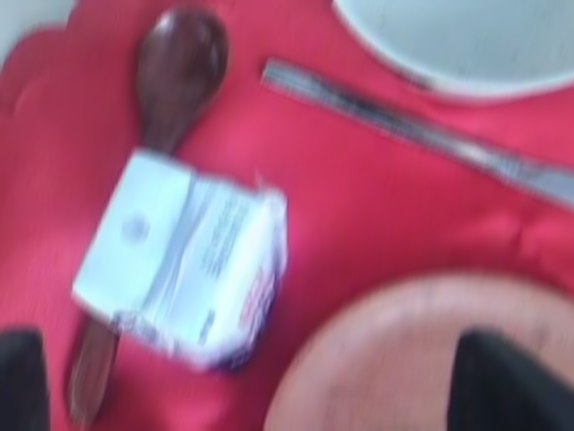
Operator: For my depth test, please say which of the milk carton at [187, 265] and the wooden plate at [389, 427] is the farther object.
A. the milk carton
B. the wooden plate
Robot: B
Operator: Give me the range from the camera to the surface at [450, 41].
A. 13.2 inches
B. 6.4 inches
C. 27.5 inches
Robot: A
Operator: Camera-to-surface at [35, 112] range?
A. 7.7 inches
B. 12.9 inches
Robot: B
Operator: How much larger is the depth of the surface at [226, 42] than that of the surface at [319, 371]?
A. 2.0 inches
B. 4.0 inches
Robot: A
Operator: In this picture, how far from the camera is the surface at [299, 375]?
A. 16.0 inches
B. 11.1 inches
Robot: B
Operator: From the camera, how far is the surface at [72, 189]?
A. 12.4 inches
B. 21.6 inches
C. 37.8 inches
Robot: A
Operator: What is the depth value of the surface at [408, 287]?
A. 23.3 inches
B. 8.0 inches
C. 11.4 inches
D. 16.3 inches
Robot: C
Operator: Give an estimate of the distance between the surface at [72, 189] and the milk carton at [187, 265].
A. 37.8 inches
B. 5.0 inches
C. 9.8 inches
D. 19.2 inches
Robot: B
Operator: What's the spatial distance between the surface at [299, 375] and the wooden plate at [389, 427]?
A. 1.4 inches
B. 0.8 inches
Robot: A
